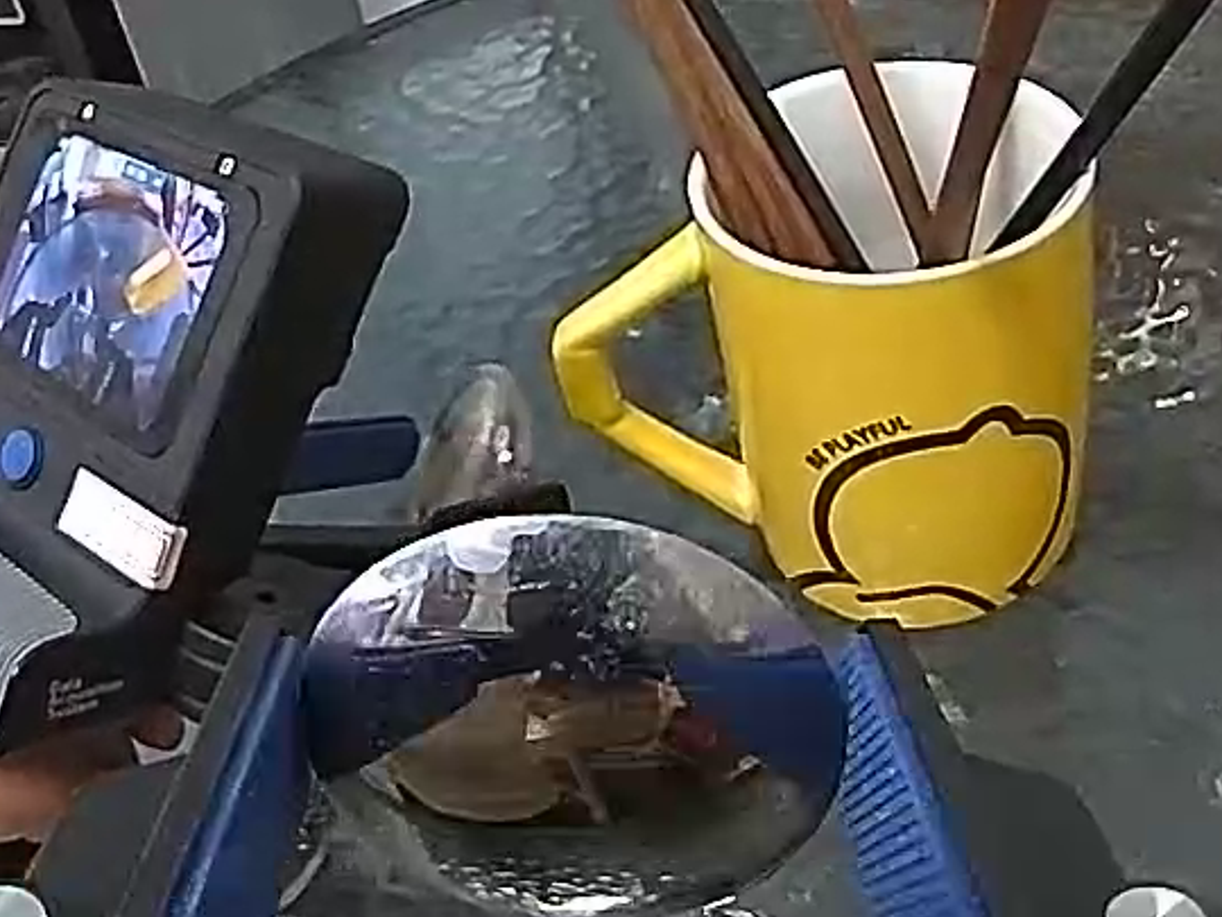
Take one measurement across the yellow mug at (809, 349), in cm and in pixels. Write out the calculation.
Real size ~ 11.8 cm
Edges: (553, 337), (1088, 362)
Size in the image = sqrt((1088 - 553)**2 + (362 - 337)**2) = 536 px
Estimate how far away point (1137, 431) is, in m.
0.350
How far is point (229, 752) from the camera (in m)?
0.096
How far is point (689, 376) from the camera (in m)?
0.408
